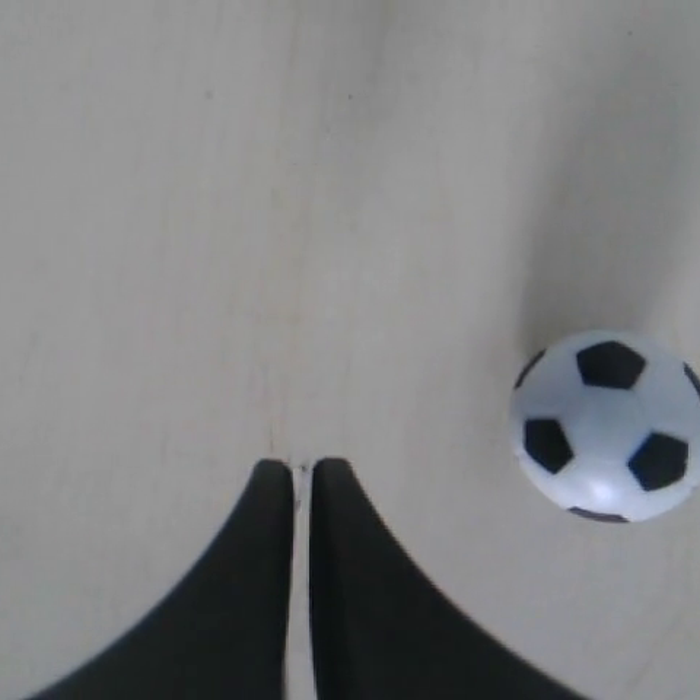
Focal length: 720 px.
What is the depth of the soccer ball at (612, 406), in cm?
12.6
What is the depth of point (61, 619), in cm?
15.0
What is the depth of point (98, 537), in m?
0.149
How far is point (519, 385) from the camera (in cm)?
13.7
